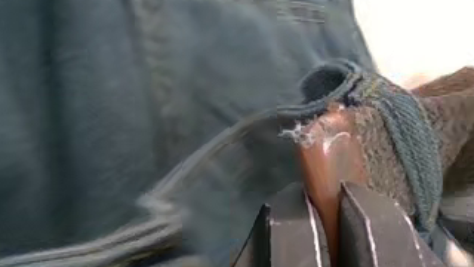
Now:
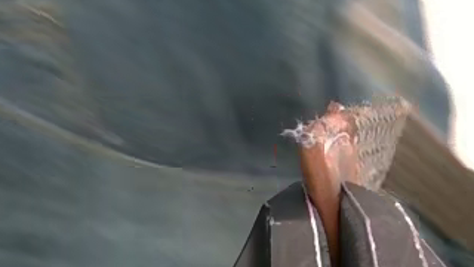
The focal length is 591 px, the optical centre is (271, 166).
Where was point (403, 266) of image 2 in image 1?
on the gripper
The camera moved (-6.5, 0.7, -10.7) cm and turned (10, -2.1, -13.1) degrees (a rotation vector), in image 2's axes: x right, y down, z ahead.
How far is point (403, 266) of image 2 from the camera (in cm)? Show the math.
In image 1: it moves with the camera, so can't triangulate
Depth ≈ 7.1 cm
